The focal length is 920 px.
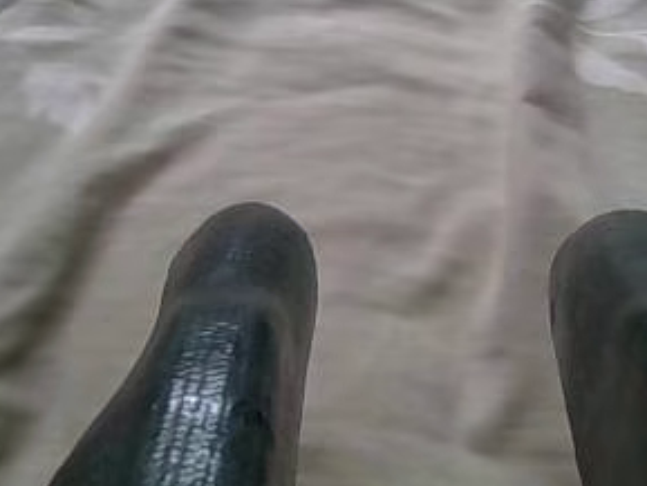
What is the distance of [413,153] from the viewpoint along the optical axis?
276mm

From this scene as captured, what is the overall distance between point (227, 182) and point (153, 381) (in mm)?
213

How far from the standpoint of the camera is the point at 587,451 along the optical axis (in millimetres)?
89

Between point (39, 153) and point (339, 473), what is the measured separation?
14.0cm

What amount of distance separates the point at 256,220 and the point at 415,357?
0.153m

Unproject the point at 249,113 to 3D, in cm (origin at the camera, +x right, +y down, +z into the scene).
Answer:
(-2.3, -4.2, 29.0)

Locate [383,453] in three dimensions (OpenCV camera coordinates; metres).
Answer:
(0.016, 0.054, 0.234)

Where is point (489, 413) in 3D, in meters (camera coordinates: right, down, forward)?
(0.043, 0.044, 0.236)

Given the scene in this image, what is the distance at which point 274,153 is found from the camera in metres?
0.281

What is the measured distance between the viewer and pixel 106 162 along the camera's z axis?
28.6cm

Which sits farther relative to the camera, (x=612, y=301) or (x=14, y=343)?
(x=14, y=343)

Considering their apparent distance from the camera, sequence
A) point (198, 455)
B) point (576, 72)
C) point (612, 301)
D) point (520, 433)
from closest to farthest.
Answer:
1. point (198, 455)
2. point (612, 301)
3. point (520, 433)
4. point (576, 72)

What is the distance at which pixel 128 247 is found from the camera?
27.0 centimetres

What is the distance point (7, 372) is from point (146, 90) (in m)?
0.100

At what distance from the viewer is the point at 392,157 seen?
27.6 centimetres

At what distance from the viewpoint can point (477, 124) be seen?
0.914 ft

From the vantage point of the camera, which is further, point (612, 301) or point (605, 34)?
point (605, 34)

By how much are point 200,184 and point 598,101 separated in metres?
0.126

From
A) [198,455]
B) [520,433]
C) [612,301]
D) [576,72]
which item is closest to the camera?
[198,455]

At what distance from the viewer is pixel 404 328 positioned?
0.817 feet

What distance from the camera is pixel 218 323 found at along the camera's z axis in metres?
0.073

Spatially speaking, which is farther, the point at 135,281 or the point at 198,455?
the point at 135,281
